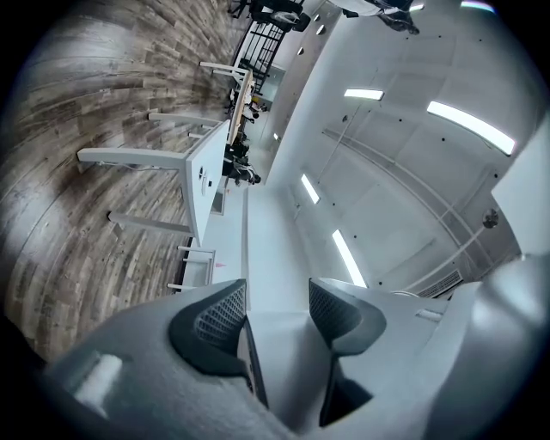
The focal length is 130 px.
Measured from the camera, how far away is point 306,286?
2.694m

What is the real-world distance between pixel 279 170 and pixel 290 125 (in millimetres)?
1552

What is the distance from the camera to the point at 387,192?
5.984 ft

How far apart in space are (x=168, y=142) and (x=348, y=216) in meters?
3.194

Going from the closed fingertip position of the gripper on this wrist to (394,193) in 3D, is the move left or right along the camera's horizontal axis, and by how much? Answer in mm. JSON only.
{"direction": "right", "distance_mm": 1913}

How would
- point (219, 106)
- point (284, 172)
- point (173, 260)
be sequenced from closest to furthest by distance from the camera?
point (173, 260), point (219, 106), point (284, 172)

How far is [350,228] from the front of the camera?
2.453m

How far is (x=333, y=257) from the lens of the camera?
2.659m

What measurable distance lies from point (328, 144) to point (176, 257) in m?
4.546

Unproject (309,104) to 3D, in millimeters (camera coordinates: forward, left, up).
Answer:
(2938, -951, 3217)

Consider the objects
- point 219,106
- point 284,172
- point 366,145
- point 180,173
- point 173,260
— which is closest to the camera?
point 180,173

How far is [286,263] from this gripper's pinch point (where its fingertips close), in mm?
3062

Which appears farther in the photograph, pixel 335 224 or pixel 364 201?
pixel 335 224

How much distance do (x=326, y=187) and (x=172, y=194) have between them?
3.374 metres

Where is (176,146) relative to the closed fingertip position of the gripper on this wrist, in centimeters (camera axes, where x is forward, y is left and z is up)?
(116.7, 126.5, 94.8)

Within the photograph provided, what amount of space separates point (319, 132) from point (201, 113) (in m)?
3.377

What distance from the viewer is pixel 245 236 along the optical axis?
10.365ft

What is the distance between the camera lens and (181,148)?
143.3cm

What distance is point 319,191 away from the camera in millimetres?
3530

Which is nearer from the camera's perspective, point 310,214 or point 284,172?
point 310,214

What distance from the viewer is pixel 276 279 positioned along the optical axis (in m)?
2.614

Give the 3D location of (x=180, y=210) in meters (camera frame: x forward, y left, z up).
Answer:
(1.873, 1.605, 0.120)

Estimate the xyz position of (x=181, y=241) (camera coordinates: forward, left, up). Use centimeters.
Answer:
(212.9, 179.9, -47.0)

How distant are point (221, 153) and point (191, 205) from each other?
2.018 ft

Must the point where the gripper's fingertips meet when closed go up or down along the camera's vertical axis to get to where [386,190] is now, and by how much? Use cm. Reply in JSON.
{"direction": "up", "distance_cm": 52.4}

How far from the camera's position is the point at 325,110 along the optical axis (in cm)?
307.1

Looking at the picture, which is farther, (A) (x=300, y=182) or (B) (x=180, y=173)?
(A) (x=300, y=182)
